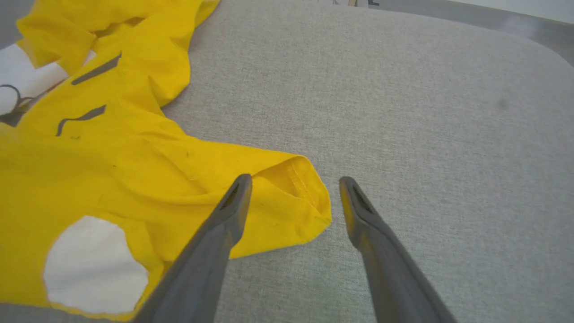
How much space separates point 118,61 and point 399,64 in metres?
0.265

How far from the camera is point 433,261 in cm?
14.7

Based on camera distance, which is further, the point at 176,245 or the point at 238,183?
the point at 176,245

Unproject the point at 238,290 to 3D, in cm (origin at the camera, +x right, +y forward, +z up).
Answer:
(-3.0, 13.8, -8.1)

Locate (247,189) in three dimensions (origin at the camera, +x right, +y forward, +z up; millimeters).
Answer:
(-17, 94, -12)

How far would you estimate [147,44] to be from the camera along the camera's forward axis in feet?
0.642

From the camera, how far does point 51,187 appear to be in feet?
0.485

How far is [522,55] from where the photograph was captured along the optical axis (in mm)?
253

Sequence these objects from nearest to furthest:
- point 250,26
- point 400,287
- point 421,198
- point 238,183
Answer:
1. point 400,287
2. point 238,183
3. point 421,198
4. point 250,26

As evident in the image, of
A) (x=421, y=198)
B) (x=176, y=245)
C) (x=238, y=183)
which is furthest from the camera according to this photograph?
(x=421, y=198)

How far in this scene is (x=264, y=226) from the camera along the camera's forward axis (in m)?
0.140

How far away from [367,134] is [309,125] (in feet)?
0.159

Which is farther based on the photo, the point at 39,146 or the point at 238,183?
the point at 39,146

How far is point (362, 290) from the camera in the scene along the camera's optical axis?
0.139 m

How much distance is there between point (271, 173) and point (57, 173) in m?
0.151

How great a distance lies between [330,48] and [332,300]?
226 mm

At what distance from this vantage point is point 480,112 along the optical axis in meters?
0.203

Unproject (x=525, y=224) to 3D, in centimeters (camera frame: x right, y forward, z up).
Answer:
(18.2, 16.2, -4.9)

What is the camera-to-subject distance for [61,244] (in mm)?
128

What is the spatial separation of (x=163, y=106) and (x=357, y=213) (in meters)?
0.184

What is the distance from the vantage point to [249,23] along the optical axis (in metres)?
0.249

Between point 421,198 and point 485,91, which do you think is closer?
point 421,198

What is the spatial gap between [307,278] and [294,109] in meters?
0.130
